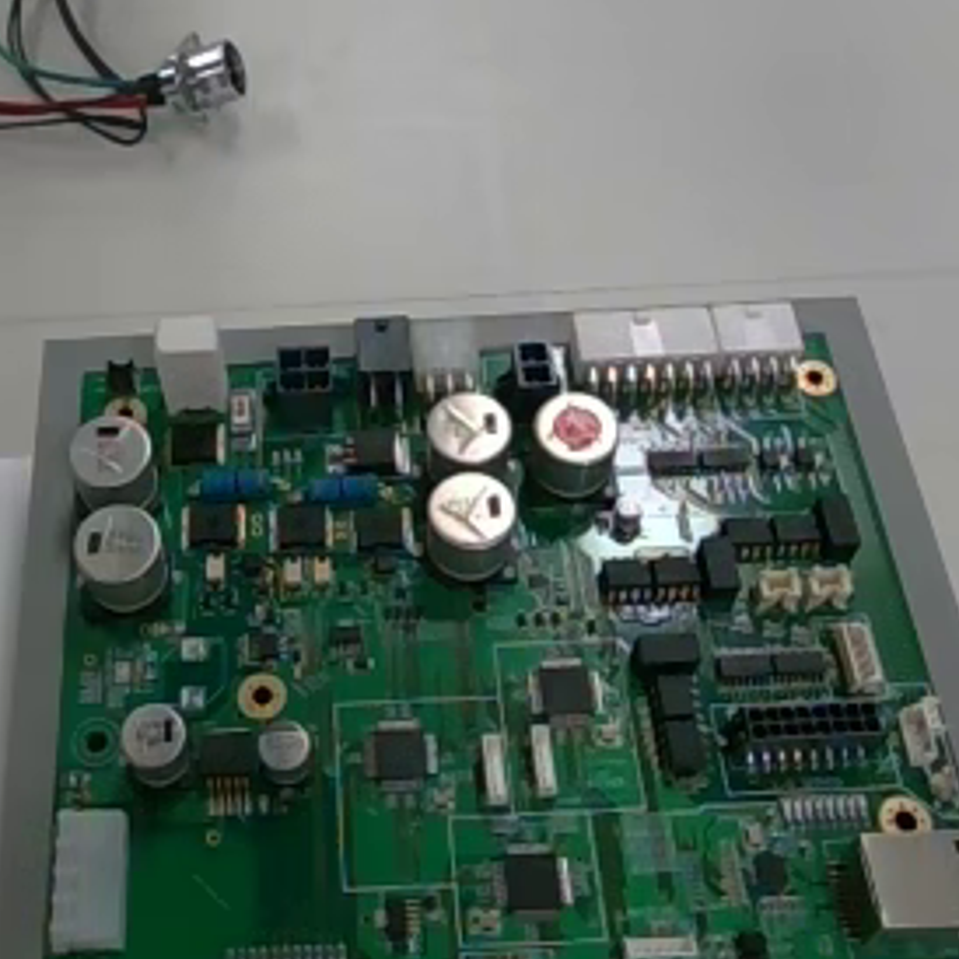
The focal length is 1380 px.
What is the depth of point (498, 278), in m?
0.51
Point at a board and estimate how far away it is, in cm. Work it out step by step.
Location: (600, 754)
Edges: (63, 674), (917, 646)
Span in pixels = sqrt((917 - 63)^2 + (674 - 646)^2) = 854 px
Physical span ≈ 17.2 cm
Depth = focal length * physical span / span in pixels = 1380 * 17.2 / 854 = 27.8 cm
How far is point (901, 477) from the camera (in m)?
0.30
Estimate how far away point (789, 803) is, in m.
0.26
